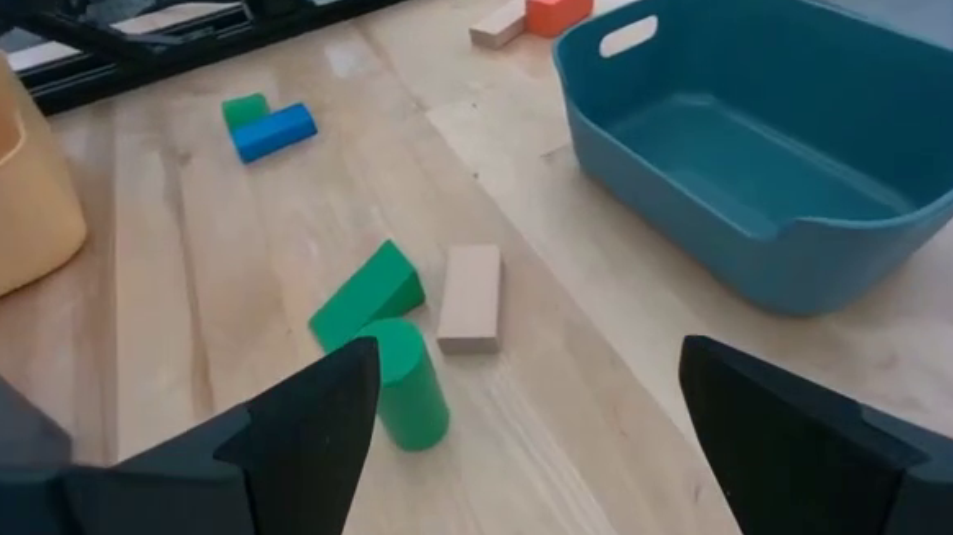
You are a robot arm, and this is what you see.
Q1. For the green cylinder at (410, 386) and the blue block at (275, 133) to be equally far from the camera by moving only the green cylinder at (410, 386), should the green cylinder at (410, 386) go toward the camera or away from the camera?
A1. Away from the camera.

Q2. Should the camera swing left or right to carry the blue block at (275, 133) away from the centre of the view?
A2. Right.

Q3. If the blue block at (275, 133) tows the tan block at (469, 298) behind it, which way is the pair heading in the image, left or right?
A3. Left.

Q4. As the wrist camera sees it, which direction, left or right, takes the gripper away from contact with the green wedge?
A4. Right.

